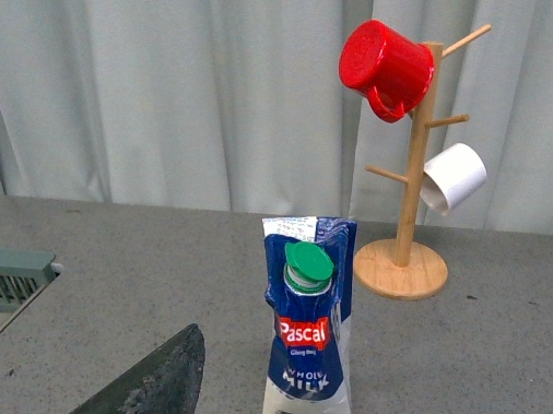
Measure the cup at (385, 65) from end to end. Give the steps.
Real size ≈ 9.4 cm
Endpoints: (352, 33), (421, 100)
Size in the image = sqrt((421 - 352)^2 + (100 - 33)^2) = 96 px
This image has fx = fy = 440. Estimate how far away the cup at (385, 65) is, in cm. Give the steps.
Depth = focal length * real size / size in the image = 440 * 9.4 / 96 = 43.1 cm
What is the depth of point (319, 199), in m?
0.708
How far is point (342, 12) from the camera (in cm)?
56.7
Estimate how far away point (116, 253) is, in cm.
60.8
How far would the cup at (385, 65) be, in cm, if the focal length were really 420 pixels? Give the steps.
Depth = focal length * real size / size in the image = 420 * 9.4 / 96 = 41.1 cm
